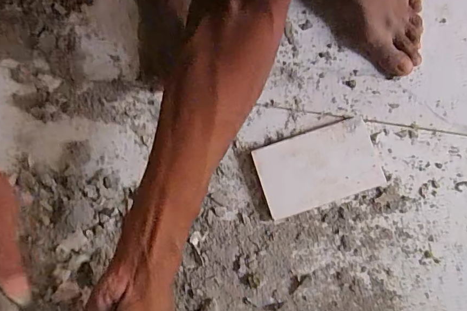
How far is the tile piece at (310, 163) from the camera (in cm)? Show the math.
Edge pixels: (261, 189), (376, 151)
Real size ~ 14.8 cm
Apparent size = sqrt((376 - 261)**2 + (189 - 151)**2) = 121 px
Focal length ~ 380 px
Distance = focal length * real size / apparent size = 380 * 14.8 / 121 = 46.5 cm
